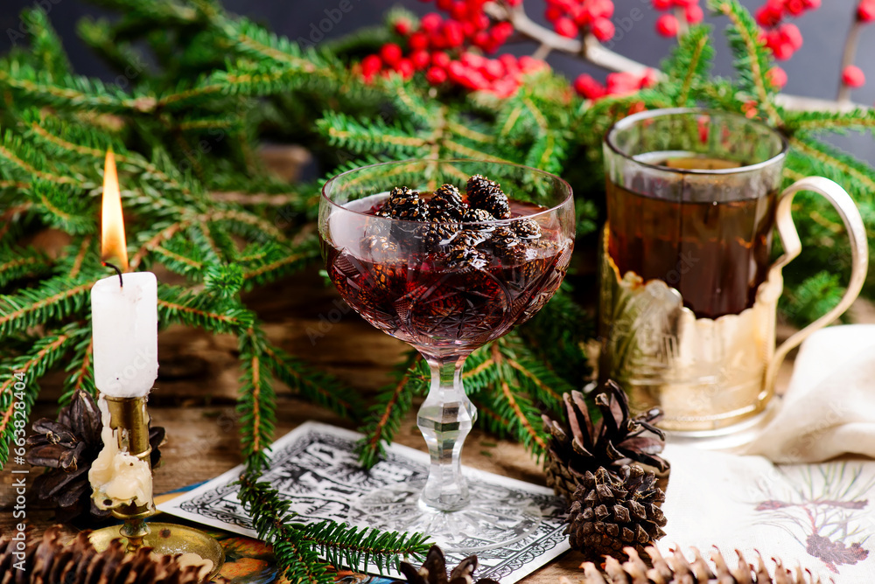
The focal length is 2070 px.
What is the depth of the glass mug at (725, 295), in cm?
85.9
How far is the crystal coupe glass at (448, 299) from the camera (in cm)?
79.0
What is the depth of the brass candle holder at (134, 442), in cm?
78.6
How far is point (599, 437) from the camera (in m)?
0.820
